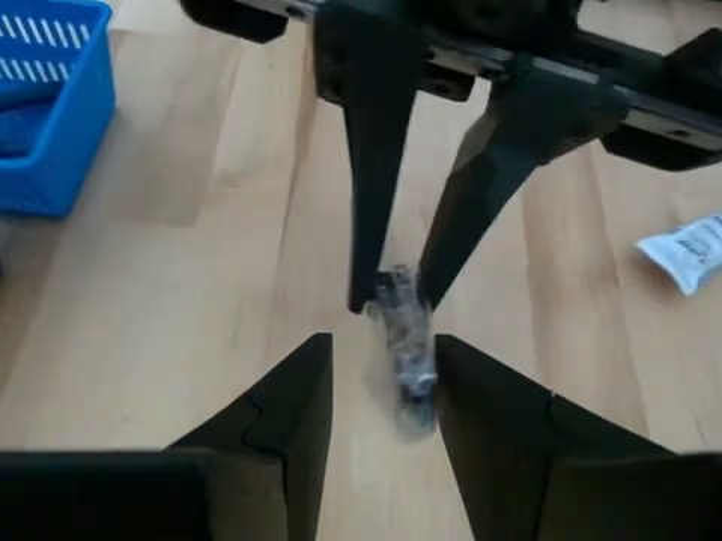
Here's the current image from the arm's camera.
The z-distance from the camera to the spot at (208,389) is 21.8 centimeters.
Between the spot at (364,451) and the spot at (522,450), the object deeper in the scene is the spot at (364,451).
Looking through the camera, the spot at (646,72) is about 13.4 centimeters away.
